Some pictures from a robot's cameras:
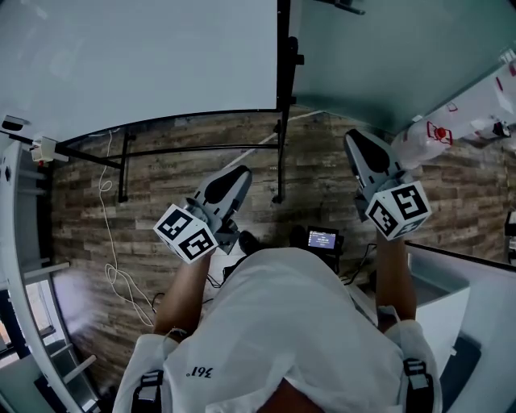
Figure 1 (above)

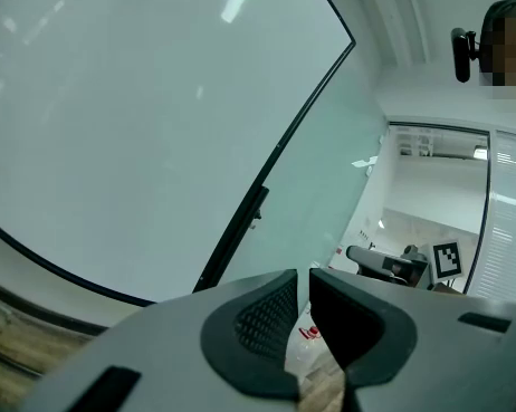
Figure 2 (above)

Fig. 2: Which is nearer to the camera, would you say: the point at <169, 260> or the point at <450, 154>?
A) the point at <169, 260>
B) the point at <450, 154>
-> A
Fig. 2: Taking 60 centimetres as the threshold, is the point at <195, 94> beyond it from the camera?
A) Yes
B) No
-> B
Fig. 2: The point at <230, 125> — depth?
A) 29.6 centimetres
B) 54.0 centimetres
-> A
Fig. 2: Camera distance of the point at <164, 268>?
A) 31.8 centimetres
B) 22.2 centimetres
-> A
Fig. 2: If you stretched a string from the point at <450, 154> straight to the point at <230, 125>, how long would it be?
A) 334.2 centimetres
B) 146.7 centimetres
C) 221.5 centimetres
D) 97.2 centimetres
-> A
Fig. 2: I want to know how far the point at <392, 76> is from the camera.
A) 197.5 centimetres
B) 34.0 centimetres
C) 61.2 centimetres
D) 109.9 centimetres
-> D
